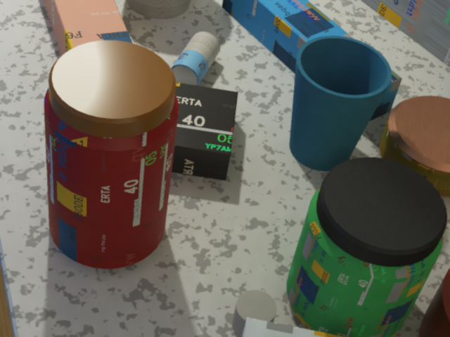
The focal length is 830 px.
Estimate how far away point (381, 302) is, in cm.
48.9
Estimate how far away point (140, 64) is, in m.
0.487
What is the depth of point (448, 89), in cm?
72.8
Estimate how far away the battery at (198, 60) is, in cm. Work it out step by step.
Physical size ≈ 2.5 cm
Endpoints: (183, 51), (208, 67)
Apparent size = √((208 - 183)² + (67 - 51)²) = 30 px
Depth = focal length · physical size / apparent size = 830 · 2.5 / 30 = 69.2 cm
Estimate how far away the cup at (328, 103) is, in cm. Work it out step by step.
Physical size ≈ 6.0 cm
Endpoints: (293, 100), (376, 107)
Apparent size = √((376 - 293)² + (107 - 100)²) = 83 px
Depth = focal length · physical size / apparent size = 830 · 6.0 / 83 = 60.0 cm
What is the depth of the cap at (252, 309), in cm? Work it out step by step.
Physical size ≈ 2.8 cm
Endpoints: (233, 319), (273, 300)
Apparent size = √((273 - 233)² + (319 - 300)²) = 44 px
Depth = focal length · physical size / apparent size = 830 · 2.8 / 44 = 52.8 cm
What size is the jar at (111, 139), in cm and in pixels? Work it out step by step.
Physical size ≈ 14.9 cm
Endpoints: (111, 40), (111, 268)
Apparent size = 268 - 40 = 228 px
